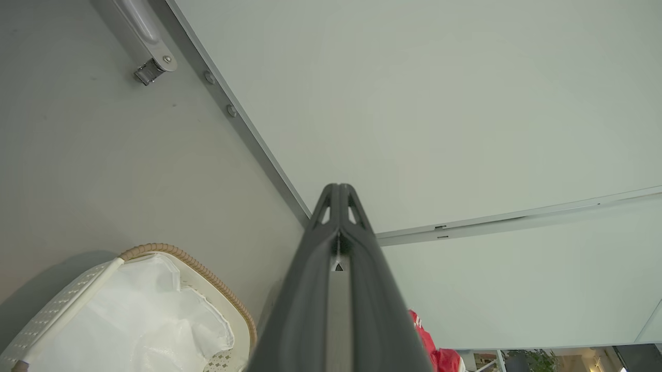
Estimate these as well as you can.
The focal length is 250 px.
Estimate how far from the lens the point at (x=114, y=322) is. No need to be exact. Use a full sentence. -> The range from the camera to the point at (x=114, y=322) is 35 centimetres.
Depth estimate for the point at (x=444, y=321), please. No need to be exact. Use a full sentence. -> The point at (x=444, y=321) is at a depth of 116 centimetres.
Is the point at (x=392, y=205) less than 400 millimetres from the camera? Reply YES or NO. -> NO
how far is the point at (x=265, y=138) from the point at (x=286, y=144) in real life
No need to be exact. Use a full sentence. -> A straight line from the point at (x=286, y=144) to the point at (x=265, y=138) would be 7 centimetres long.
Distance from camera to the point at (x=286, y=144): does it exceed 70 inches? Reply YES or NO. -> NO
